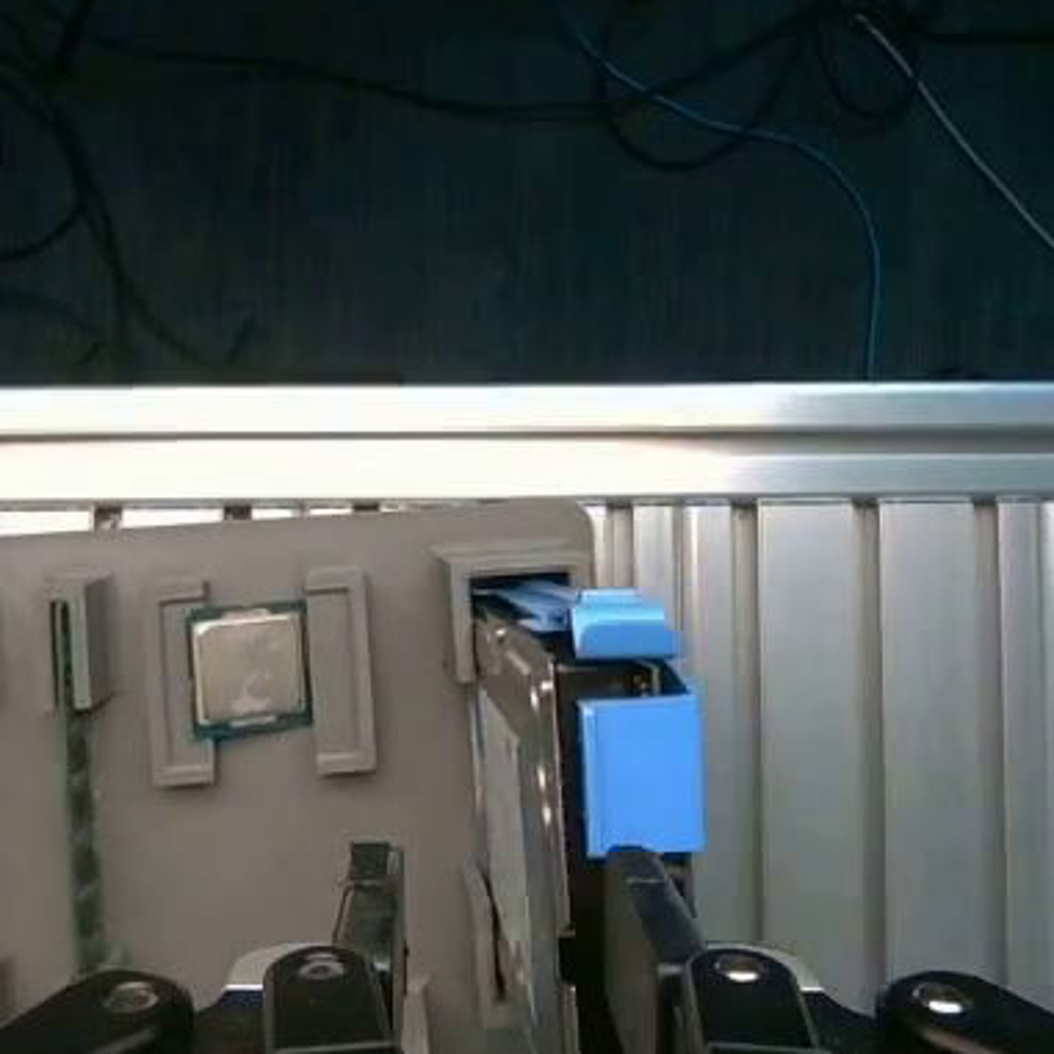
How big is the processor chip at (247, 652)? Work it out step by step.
True size ~ 3.7 cm
Endpoints: (245, 606), (252, 730)
Size in the image = sqrt((252 - 245)**2 + (730 - 606)**2) = 124 px
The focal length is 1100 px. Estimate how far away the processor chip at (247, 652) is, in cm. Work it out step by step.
Distance = focal length * true size / size in the image = 1100 * 3.7 / 124 = 32.8 cm
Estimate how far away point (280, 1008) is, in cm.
10.1
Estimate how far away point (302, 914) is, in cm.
32.5
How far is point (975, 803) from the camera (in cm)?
34.5
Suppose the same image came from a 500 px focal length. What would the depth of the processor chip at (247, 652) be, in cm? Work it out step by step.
Distance = focal length * true size / size in the image = 500 * 3.7 / 124 = 14.9 cm
